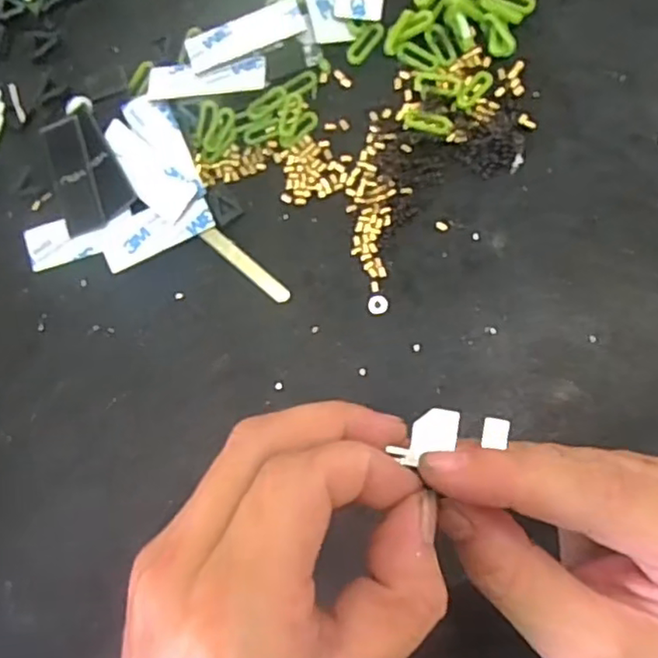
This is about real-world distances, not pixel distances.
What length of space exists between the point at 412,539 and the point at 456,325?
121 mm

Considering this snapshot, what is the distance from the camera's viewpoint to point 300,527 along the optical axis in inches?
5.94

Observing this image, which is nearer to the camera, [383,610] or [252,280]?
[383,610]

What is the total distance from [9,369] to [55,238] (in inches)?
2.53

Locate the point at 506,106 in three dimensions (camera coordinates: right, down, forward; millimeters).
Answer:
(73, -91, 280)

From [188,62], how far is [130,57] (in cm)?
3.0

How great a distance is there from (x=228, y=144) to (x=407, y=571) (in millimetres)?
198

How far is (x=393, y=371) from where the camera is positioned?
0.270m

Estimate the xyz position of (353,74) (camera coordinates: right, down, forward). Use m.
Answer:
(0.009, -0.108, 0.285)

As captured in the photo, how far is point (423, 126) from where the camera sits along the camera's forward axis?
279mm

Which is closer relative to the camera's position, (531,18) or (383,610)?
(383,610)

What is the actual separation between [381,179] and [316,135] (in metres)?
0.035

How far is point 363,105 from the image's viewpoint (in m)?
0.283

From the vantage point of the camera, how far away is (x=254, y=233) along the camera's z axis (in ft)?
0.910

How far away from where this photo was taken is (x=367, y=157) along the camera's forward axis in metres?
0.280

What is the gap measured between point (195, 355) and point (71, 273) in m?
0.071

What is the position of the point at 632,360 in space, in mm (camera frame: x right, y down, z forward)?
(126, 15, 268)

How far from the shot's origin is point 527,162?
0.280m

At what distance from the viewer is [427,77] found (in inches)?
11.14

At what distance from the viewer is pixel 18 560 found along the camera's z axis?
26.2cm
